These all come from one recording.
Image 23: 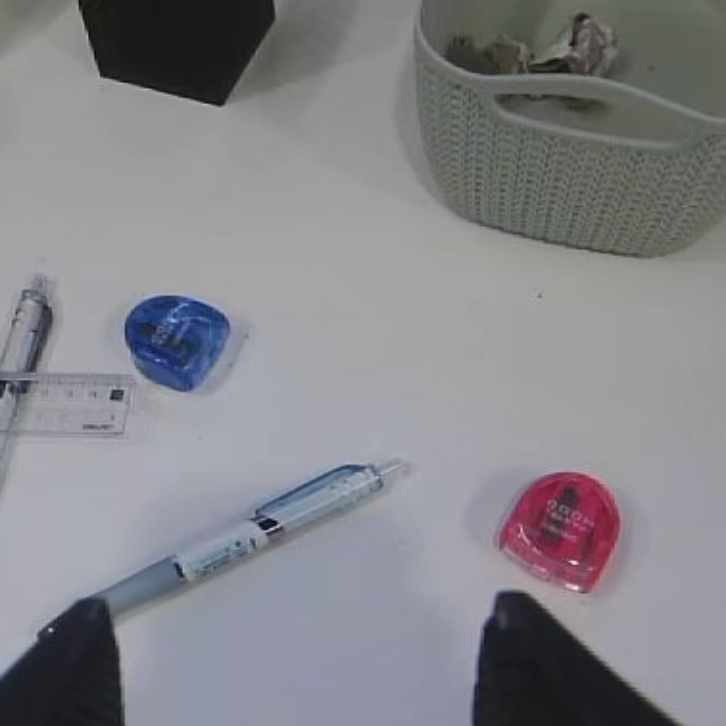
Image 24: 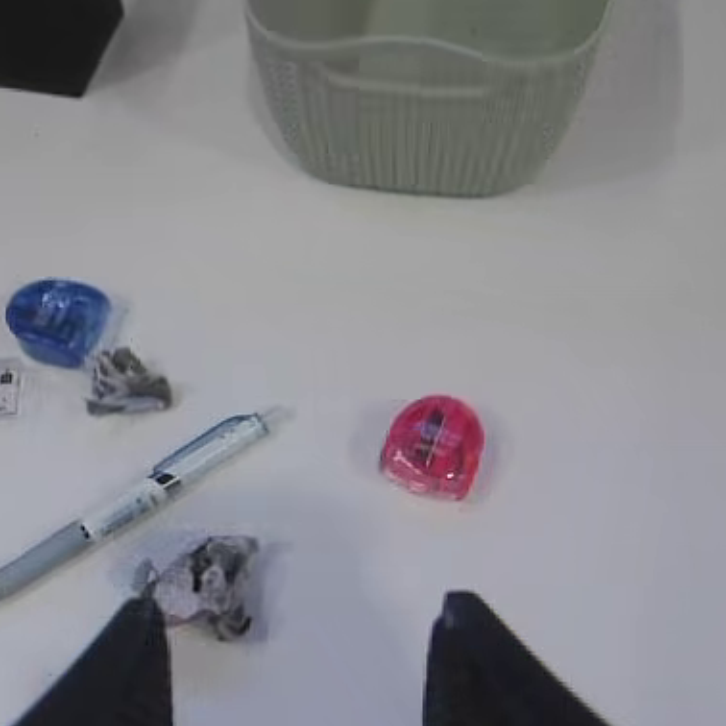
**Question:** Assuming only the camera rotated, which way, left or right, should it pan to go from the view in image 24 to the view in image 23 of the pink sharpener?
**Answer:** left

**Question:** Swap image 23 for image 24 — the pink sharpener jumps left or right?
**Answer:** left

